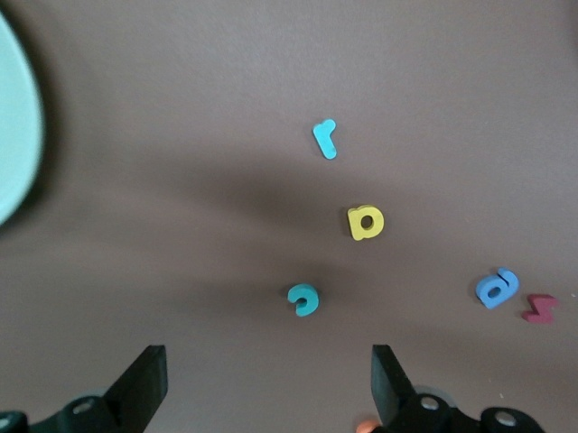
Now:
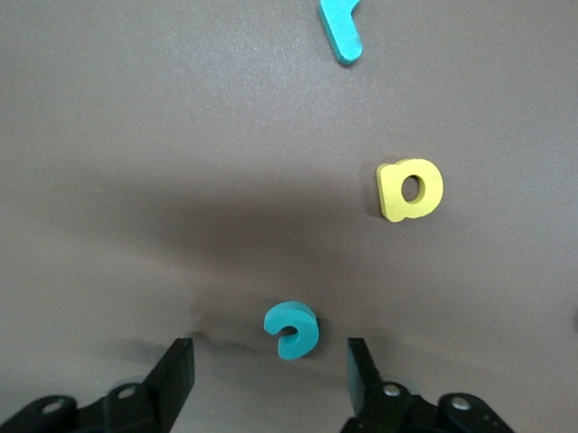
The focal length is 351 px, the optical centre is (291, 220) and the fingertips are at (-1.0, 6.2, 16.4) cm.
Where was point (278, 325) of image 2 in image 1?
[296, 297]
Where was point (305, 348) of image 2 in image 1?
[311, 309]
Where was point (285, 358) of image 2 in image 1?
[300, 315]
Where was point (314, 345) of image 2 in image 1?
[316, 307]
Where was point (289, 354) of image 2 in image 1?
[302, 313]
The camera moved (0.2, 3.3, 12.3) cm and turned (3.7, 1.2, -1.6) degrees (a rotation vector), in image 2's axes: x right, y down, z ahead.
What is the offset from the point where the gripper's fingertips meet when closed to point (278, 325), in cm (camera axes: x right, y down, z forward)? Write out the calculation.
Same point in image 1: (296, 297)
Lens distortion: small
Without the rotation = (296, 297) rotated by (-3.7, -1.2, 1.6) degrees = (286, 321)
Parallax in x = 286 − 278 = 8 px, too small to triangulate
Depth by eye ≈ 15.2 cm
Right of the camera = (x − centre x) × depth ÷ focal length = (278 − 291) × 15.2 ÷ 351 = -0.6 cm
Down from the camera = (y − centre y) × depth ÷ focal length = (325 − 220) × 15.2 ÷ 351 = 4.5 cm
Offset = (right, down, depth) − fingertips = (-0.6, 4.5, 15.2) − (-1.0, 6.2, 16.4) = (0.4, -1.7, -1.2) cm
If I closed now, would that point be between the fingertips? maybe
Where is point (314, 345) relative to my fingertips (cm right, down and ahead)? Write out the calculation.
Same point in image 1: (316, 307)
Lens distortion: small, but there's too little parallax to triangulate reliably
Depth by eye ≈ 15.6 cm
Right of the camera = (x − centre x) × depth ÷ focal length = (314 − 291) × 15.6 ÷ 351 = 1.0 cm
Down from the camera = (y − centre y) × depth ÷ focal length = (345 − 220) × 15.6 ÷ 351 = 5.6 cm
Offset = (right, down, depth) − fingertips = (1.0, 5.6, 15.6) − (-1.0, 6.2, 16.4) = (2.0, -0.6, -0.8) cm
If I closed now, would that point be between the fingertips? maybe
